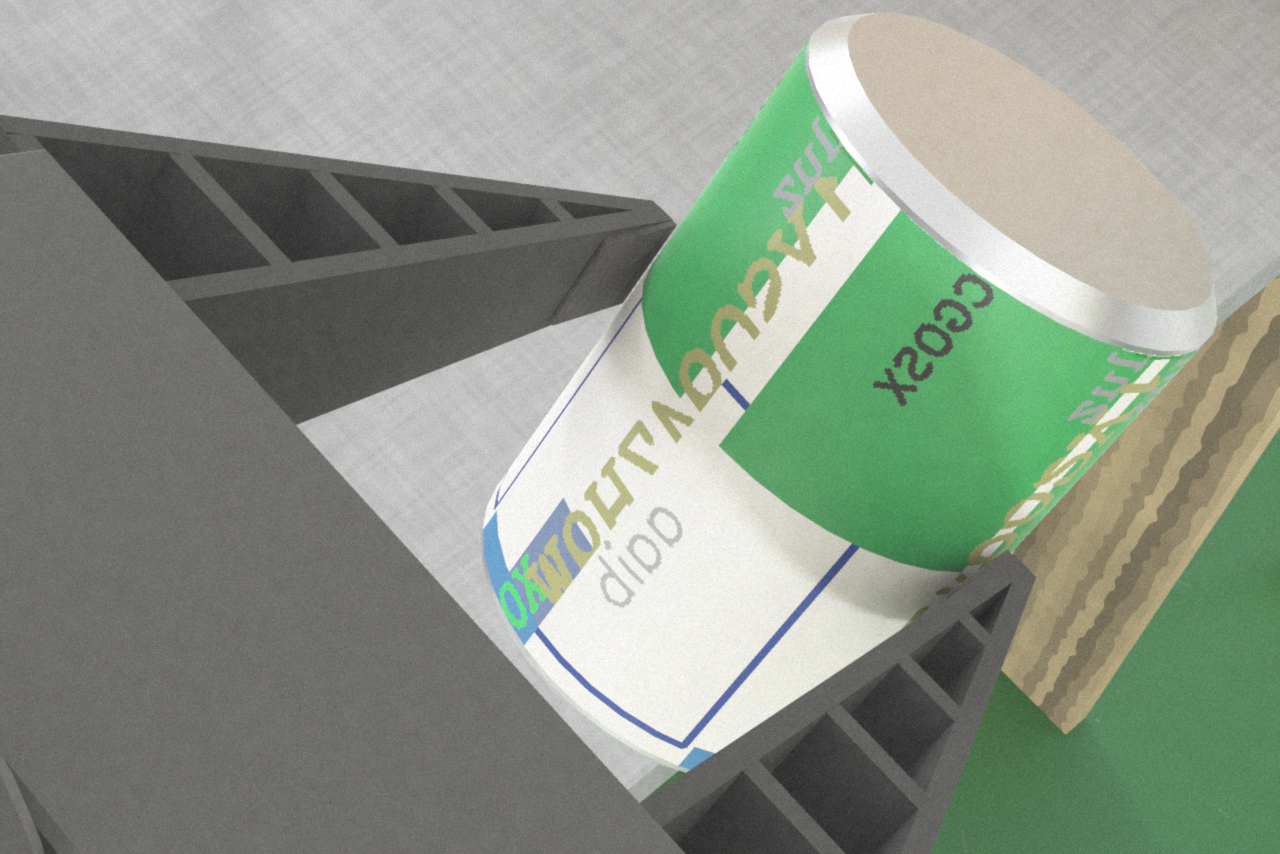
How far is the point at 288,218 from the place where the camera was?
267mm

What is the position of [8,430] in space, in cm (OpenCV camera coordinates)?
(-5.8, 0.0, 18.2)

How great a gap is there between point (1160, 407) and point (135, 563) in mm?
901

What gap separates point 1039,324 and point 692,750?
94 mm

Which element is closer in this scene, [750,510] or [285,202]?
[285,202]

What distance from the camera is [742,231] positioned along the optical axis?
0.29 meters

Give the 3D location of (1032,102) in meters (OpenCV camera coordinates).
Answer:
(0.061, -0.051, 0.309)

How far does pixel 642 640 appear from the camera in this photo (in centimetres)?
30.7

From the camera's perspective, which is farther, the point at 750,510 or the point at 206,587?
the point at 750,510

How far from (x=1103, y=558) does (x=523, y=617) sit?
89.5 cm

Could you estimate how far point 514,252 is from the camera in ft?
0.93

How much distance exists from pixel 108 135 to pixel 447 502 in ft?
1.42

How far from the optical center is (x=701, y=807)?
0.22 meters

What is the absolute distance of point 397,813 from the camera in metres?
0.17

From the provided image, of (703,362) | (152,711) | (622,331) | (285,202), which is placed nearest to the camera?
(152,711)

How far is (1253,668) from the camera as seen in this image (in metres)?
1.38

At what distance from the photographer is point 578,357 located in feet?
2.29
